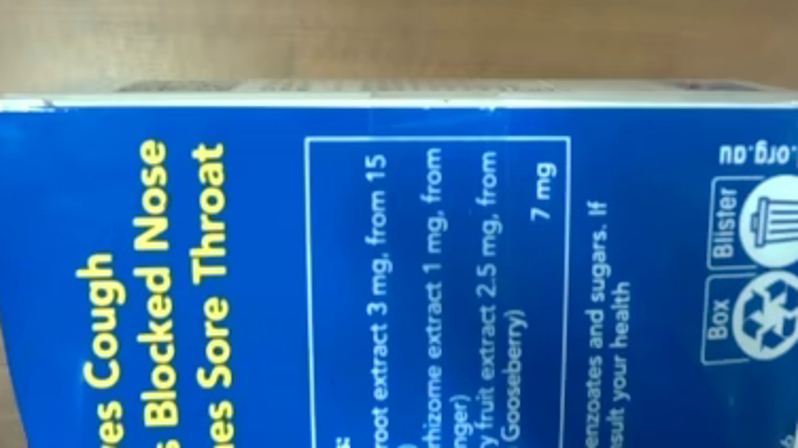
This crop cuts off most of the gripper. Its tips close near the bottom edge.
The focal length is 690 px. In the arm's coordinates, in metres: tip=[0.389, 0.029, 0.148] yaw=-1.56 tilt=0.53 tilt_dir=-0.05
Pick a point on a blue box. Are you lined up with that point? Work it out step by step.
Blue box: pixel (408, 319)
Going straight down, the gripper lands at: (430, 446)
Error right in the image: about -0.004 m
Error up in the image: about 0.021 m
Image right, in the arm's axes = (cos(yaw), sin(yaw)) = (cos(-1.56), sin(-1.56)) = (0.011, -1.000)
Image up, in the arm's axes = (-sin(yaw), cos(yaw)) = (1.000, 0.011)
Move = error right * image right + error up * image up = -0.004 * (0.011, -1.000) + 0.021 * (1.000, 0.011) = (0.021, 0.004) m
Goal = tip + move = (0.389, 0.029) + (0.021, 0.004) = (0.410, 0.033) m
Distance to move = sqrt(0.021^2 + 0.004^2) = 0.021 m
Lined up (within 0.02 m)? 0.021 >= 0.02, so no
